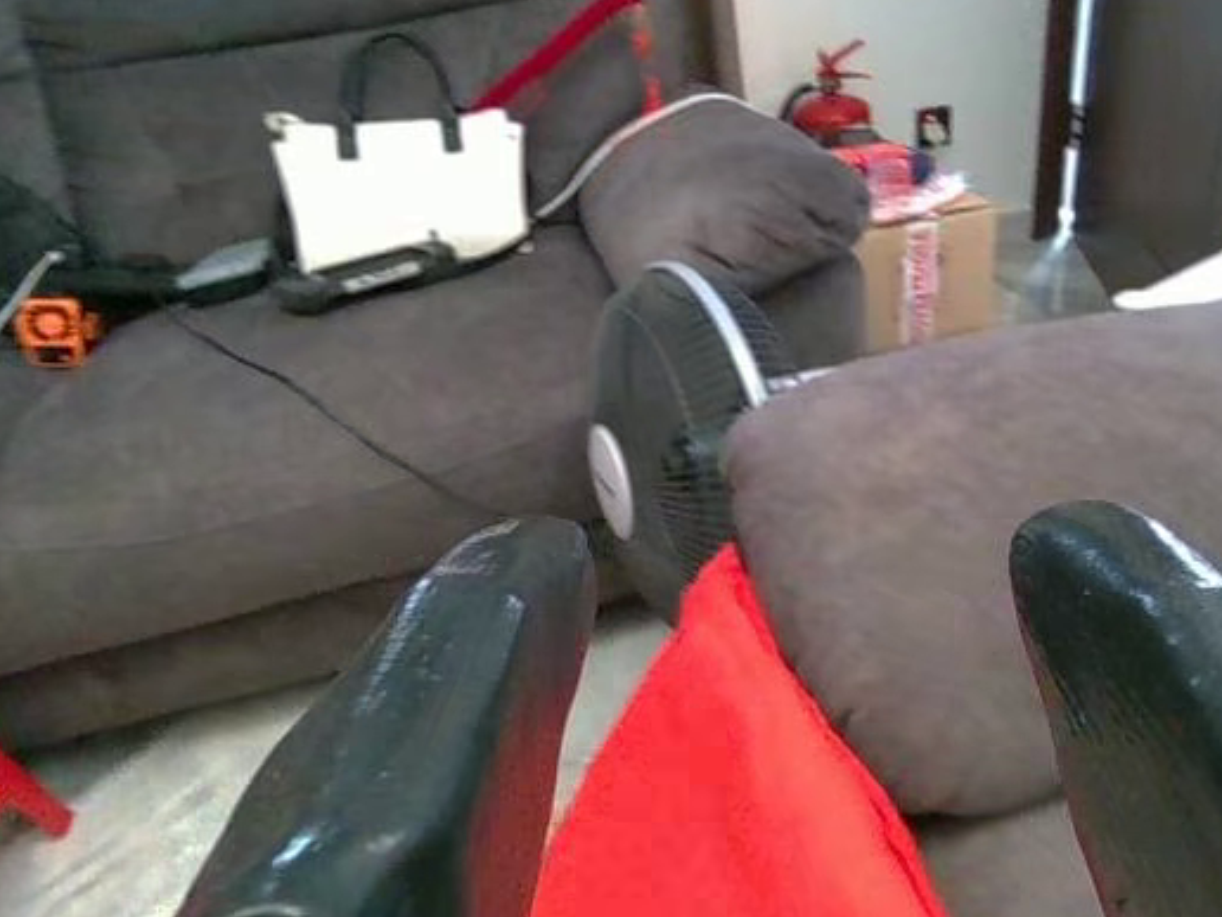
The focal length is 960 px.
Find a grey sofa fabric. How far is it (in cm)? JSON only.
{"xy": [723, 190], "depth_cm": 96.7}
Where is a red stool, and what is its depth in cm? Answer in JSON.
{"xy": [34, 802], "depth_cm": 101.7}
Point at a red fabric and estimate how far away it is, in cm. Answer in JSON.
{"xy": [735, 894], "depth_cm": 42.0}
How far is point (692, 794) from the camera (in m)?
0.469
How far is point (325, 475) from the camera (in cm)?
94.7
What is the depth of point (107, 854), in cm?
102.1
